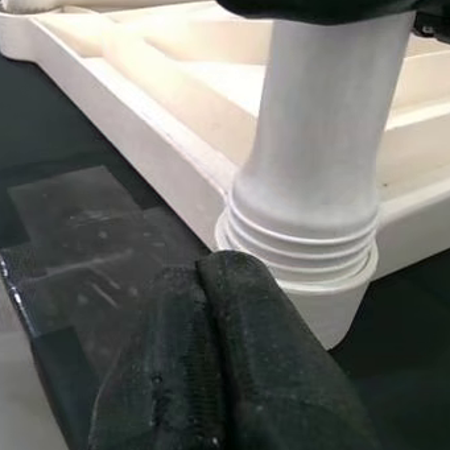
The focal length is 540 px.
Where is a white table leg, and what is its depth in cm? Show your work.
Position in the image: (301, 211)
Opposite edges: (246, 162), (375, 181)
Size in pixels = sqrt((375 - 246)^2 + (181 - 162)^2) = 130 px
True size ≈ 4.0 cm
Depth = focal length * true size / size in pixels = 540 * 4.0 / 130 = 16.6 cm
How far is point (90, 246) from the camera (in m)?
0.26
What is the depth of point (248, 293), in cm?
7.7
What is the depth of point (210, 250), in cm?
25.7
